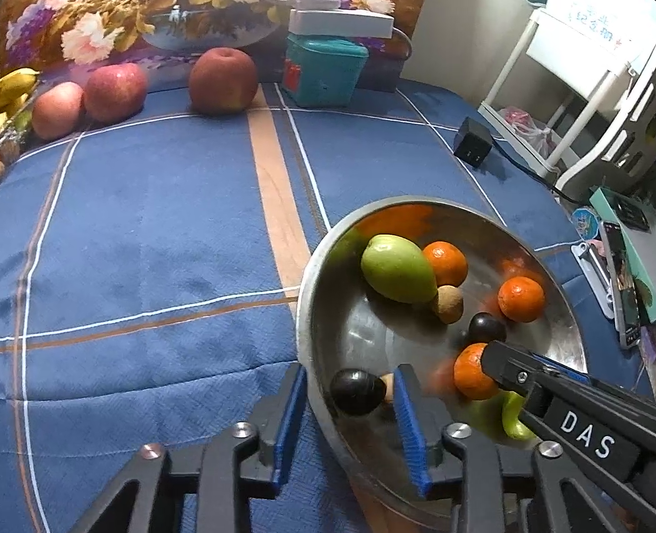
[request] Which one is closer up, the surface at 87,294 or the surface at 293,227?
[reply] The surface at 87,294.
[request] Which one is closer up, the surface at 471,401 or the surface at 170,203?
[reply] The surface at 471,401.
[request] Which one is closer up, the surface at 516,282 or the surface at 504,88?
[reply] The surface at 516,282.
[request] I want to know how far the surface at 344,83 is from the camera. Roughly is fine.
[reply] About 317 mm.
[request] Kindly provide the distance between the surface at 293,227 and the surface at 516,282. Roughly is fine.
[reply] About 177 mm.
